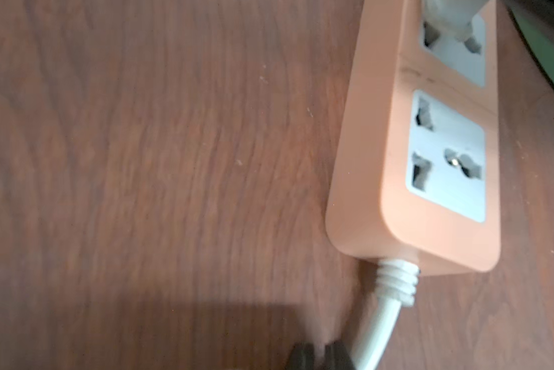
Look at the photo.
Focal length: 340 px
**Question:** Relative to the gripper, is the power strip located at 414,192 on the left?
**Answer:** no

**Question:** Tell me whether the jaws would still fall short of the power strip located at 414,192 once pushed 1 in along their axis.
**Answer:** no

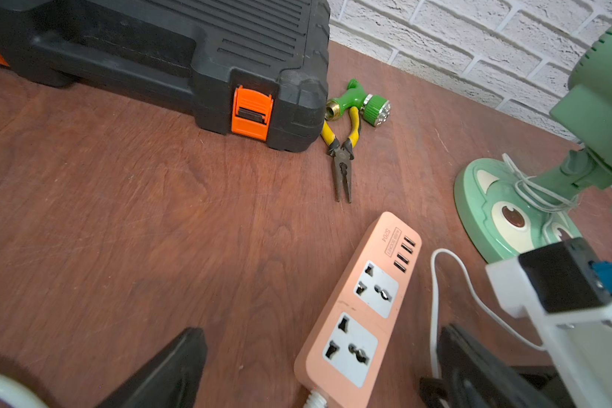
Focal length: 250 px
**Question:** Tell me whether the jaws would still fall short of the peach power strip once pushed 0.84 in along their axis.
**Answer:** yes

